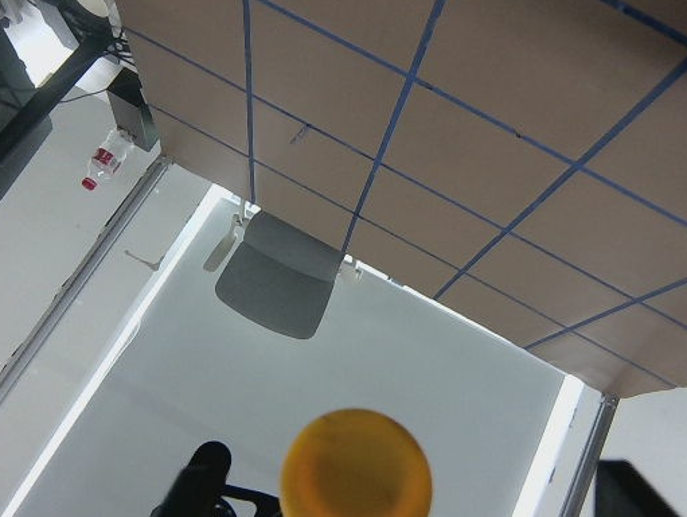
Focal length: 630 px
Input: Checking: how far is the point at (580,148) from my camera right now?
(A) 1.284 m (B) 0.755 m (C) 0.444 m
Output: (B) 0.755 m
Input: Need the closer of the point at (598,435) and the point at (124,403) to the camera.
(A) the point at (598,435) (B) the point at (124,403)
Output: (A) the point at (598,435)
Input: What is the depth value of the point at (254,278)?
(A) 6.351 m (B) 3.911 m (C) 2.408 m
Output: (C) 2.408 m
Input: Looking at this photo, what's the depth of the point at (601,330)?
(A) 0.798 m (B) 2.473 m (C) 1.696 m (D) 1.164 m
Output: (D) 1.164 m
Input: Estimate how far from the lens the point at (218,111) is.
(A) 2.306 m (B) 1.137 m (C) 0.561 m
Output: (B) 1.137 m
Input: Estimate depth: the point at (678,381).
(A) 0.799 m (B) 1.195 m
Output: (B) 1.195 m
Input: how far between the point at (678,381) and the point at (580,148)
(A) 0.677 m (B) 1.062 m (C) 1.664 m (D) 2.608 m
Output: (A) 0.677 m
